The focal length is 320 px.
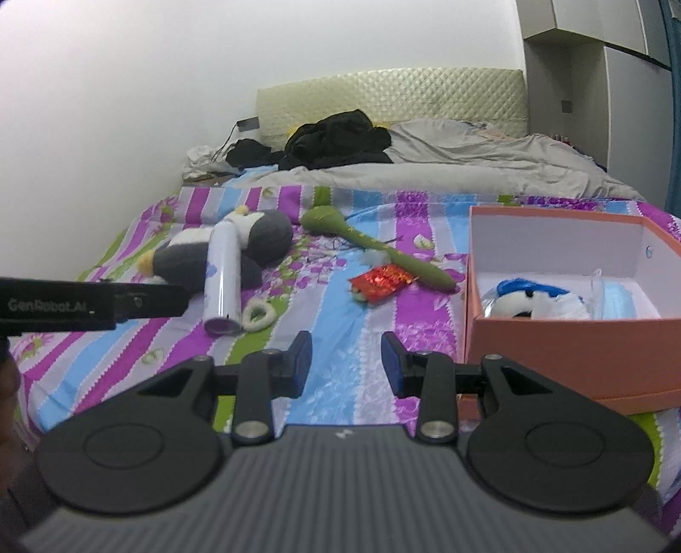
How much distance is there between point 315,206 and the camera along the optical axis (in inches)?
32.84

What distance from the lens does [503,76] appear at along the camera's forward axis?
1620 mm

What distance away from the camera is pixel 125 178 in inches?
53.13

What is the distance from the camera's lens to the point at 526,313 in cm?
28.9

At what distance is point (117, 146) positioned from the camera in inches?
49.70

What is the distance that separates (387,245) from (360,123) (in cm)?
83.3

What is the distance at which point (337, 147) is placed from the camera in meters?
1.15

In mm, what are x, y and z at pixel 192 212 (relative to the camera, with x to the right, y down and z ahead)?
(-483, -169, 912)

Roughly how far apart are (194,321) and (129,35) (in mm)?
1865

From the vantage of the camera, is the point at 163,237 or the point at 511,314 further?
the point at 163,237

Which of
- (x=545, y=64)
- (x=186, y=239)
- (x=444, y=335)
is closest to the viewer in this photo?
(x=444, y=335)

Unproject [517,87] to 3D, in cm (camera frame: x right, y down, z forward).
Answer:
(115.4, -118.5, 163.0)

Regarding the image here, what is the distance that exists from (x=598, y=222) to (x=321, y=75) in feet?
6.66

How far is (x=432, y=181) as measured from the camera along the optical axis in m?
0.78

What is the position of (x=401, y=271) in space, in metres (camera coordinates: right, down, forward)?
(0.094, 0.011, 0.521)

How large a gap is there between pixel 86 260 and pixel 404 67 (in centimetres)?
217.3

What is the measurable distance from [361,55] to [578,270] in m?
1.99

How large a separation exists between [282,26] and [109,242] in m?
1.81

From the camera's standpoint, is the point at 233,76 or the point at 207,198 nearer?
the point at 207,198

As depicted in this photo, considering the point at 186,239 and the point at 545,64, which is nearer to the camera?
the point at 186,239

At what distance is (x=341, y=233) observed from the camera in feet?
2.27

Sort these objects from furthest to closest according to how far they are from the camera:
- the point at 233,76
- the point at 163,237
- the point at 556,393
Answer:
the point at 233,76 → the point at 163,237 → the point at 556,393

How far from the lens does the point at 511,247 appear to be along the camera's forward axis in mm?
471
